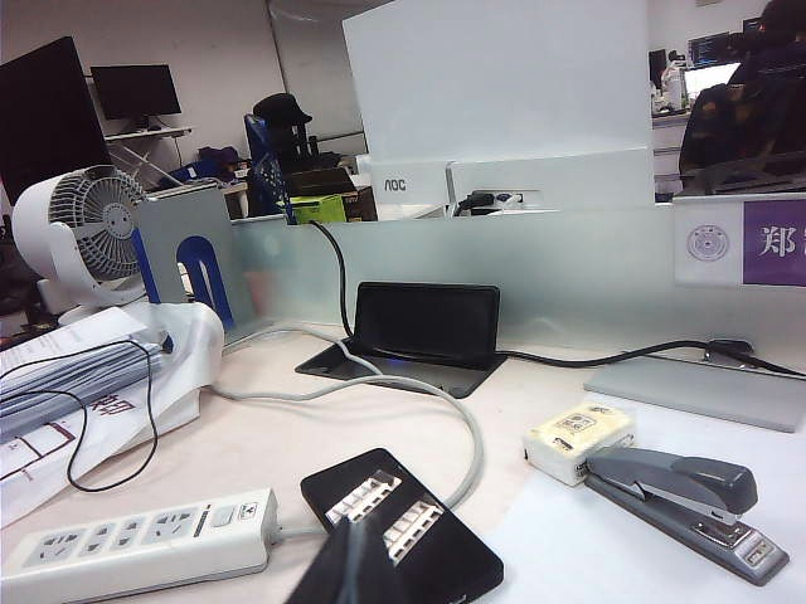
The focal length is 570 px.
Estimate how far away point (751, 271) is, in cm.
53.9
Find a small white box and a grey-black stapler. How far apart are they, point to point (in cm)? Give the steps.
Small white box: pixel (577, 442), depth ≈ 44.9 cm
Grey-black stapler: pixel (686, 497), depth ≈ 36.7 cm
Gap in the image plane ≈ 4.8 cm
Depth gap = 44.9 - 36.7 = 8.2 cm
Distance = √(gap in the image plane² + depth gap²) = √(4.8² + 8.2²) = 9.5 cm
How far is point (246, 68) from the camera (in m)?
4.304
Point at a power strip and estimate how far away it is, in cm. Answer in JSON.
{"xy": [140, 542], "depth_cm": 41.8}
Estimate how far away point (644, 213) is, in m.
0.580
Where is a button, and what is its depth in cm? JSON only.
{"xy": [224, 516], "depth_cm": 43.0}
